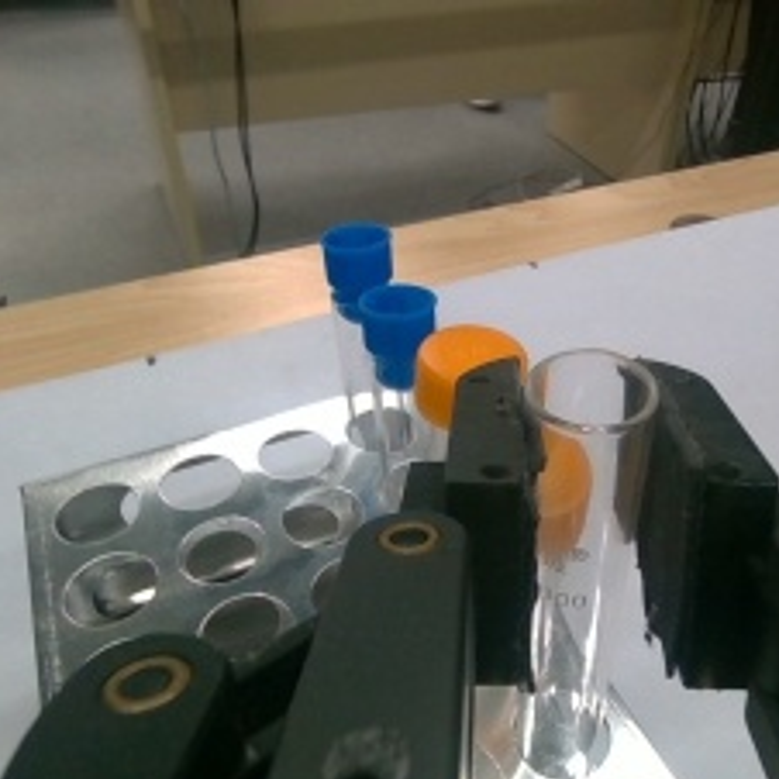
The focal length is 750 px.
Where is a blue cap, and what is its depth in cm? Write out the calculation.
Location: (394, 305)
Endpoints: (398, 284), (398, 387)
Size in the image = 387 - 284 = 103 px
Physical size ≈ 2.2 cm
Depth = focal length * physical size / size in the image = 750 * 2.2 / 103 = 16.0 cm
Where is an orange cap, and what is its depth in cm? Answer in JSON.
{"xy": [467, 346], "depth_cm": 13.3}
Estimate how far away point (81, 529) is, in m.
0.170
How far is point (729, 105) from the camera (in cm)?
177.2
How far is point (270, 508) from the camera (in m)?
0.177
